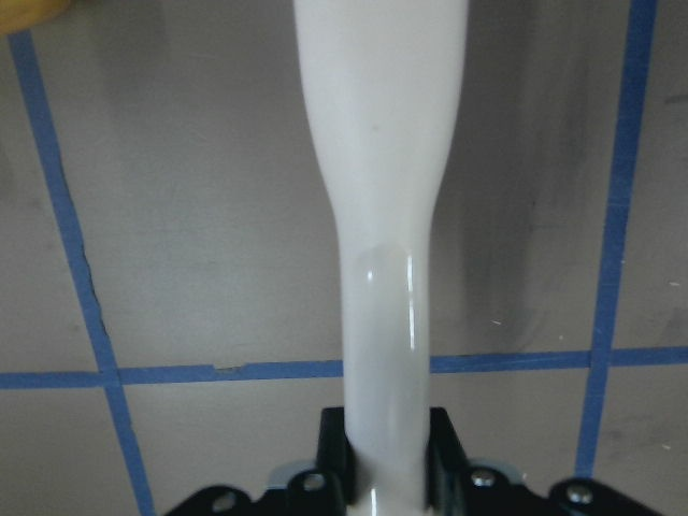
Quick one: how much further out is the point at 58,229 than the point at 41,19? Round it.
Answer: Roughly 0.05 m farther from the camera.
what is distance between the point at 312,24 and the point at 86,330
Round it.
Answer: Roughly 0.20 m in a straight line.
Measure the point at 58,229 to the point at 16,87, straight line. Round it.
Answer: It comes to 0.06 m.
i need the depth for the point at 501,36
Round it.
Answer: 0.19 m or so.
Which sits in front relative to the camera, the point at 312,24 or the point at 86,330?
Answer: I'd say the point at 312,24.
